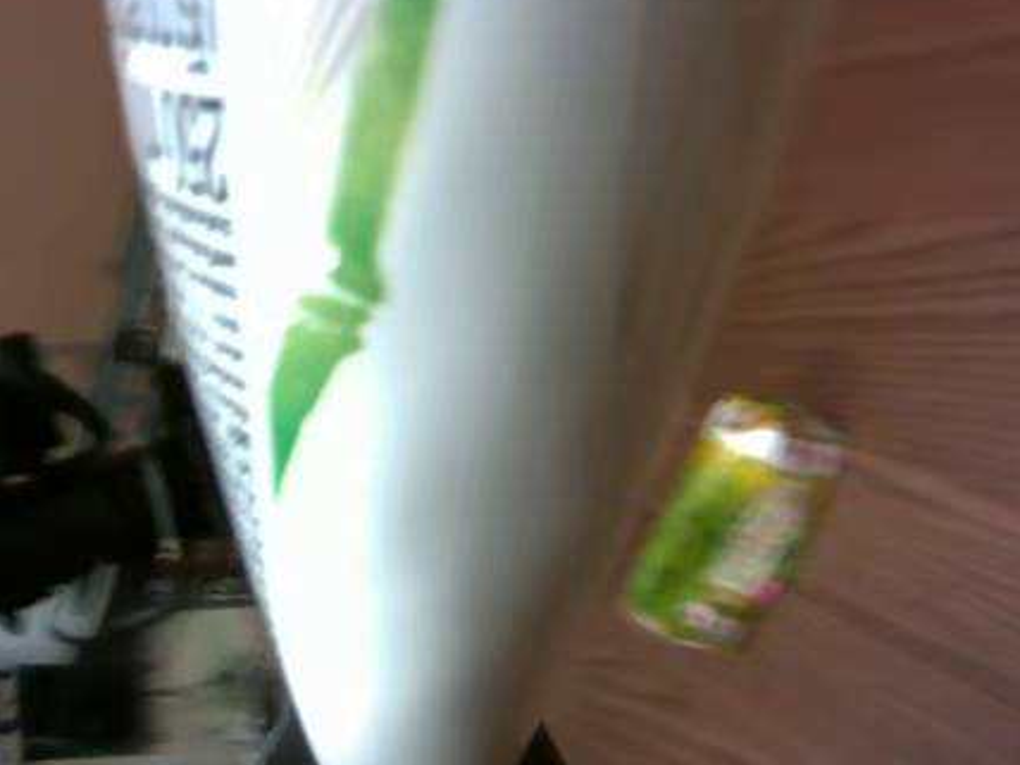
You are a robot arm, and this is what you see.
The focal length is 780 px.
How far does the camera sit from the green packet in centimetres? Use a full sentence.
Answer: The image puts the green packet at a depth of 39.3 centimetres.
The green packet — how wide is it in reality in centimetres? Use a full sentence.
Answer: Edge to edge, the green packet spans 7.2 centimetres.
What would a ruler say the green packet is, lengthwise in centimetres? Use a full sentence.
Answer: Along its longest axis, the green packet measures 13.3 centimetres.
